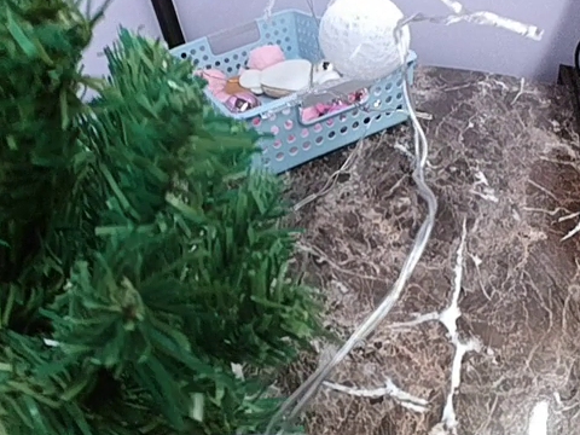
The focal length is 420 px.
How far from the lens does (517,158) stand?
37.6 cm

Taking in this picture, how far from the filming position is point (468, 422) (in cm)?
21.0

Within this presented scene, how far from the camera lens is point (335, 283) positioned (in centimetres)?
30.6

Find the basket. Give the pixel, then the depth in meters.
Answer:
(340,129), 0.414 meters

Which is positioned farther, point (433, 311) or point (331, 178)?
point (331, 178)

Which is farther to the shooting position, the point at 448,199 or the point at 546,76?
the point at 546,76

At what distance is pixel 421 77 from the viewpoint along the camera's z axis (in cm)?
53.4

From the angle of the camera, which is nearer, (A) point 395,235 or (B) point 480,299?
(B) point 480,299

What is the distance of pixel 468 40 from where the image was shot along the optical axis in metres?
0.578

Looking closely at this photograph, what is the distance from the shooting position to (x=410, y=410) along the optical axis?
0.736ft

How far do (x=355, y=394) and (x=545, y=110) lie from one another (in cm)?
41.5

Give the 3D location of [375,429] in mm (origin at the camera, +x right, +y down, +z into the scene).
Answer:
(53, 123, 219)

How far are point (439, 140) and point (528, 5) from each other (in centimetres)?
31.5

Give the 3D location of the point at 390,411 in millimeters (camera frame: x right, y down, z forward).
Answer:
(63, 115, 226)

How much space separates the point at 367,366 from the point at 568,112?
0.409 meters

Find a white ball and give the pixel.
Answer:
[363, 35]

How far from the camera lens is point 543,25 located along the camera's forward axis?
501 millimetres

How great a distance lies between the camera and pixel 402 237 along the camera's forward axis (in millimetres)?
328

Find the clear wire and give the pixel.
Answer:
(411, 257)
